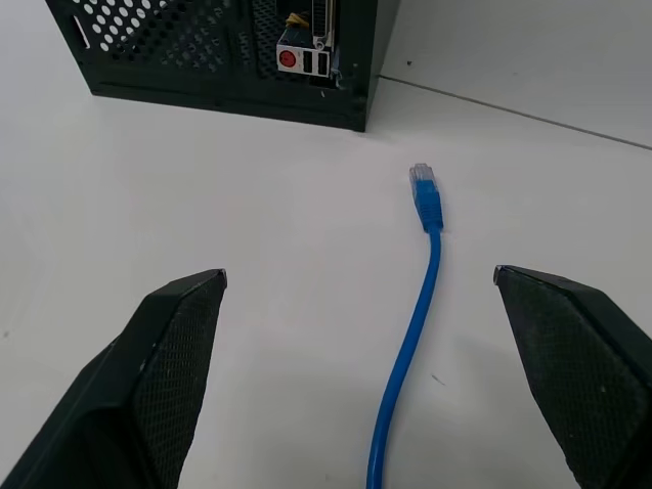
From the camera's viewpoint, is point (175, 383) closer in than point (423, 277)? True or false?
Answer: true
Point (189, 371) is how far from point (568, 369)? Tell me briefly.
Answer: Roughly 70 mm.
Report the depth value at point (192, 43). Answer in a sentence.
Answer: It's about 228 mm away.
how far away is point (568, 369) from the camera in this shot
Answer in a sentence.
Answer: Its depth is about 74 mm.
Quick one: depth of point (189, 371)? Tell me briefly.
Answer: Roughly 77 mm from the viewpoint.
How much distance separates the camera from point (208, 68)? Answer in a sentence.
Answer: I'd estimate 235 mm.
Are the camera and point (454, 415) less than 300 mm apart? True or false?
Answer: true
